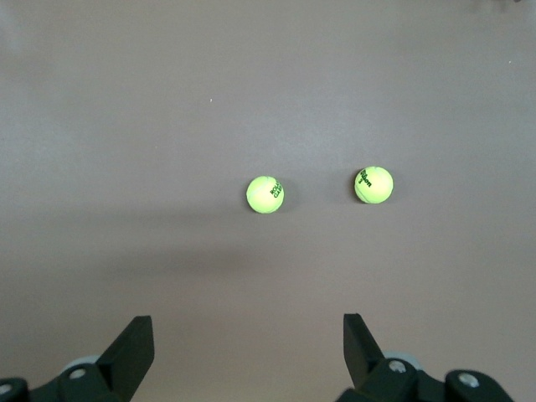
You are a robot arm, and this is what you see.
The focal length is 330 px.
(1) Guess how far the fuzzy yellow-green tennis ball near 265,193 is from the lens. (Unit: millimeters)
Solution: roughly 559 millimeters
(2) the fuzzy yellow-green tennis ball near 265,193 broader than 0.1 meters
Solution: no
